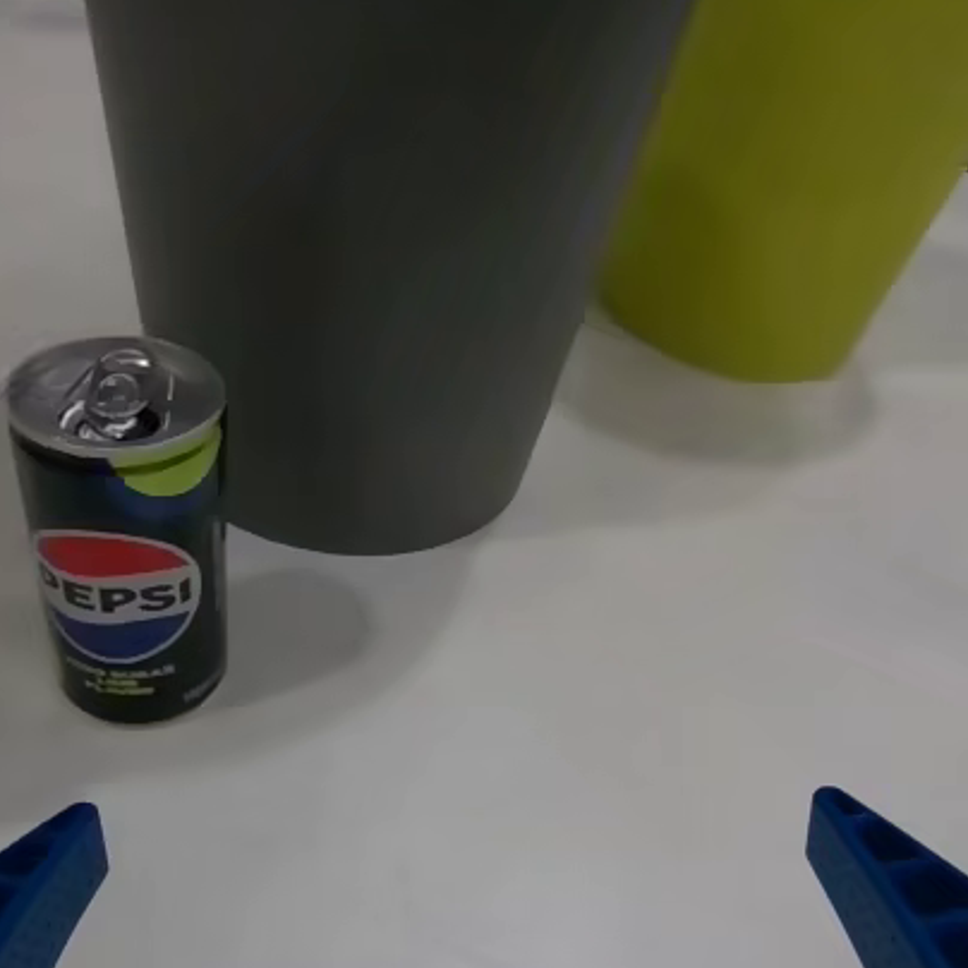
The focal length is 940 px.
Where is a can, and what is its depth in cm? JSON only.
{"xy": [123, 530], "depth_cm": 23.0}
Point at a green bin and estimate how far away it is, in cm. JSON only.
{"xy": [820, 123], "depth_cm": 40.8}
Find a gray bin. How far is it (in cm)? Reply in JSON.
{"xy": [396, 147], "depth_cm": 24.4}
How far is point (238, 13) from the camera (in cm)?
22.6
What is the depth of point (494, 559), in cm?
36.2
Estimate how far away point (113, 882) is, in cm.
24.3
